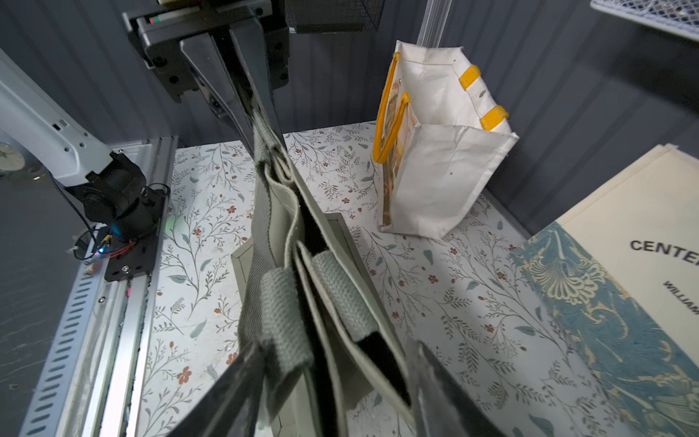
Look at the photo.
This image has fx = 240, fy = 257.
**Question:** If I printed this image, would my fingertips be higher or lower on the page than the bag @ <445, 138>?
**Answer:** The fingertips are lower in the image.

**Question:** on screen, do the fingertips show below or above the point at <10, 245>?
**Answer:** In the camera image, the fingertips are below the point at <10, 245>.

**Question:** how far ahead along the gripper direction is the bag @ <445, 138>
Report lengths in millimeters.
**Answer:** Roughly 302 millimeters ahead of the tips.

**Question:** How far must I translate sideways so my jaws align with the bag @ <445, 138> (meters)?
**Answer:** From here, 0.151 meters to the right.

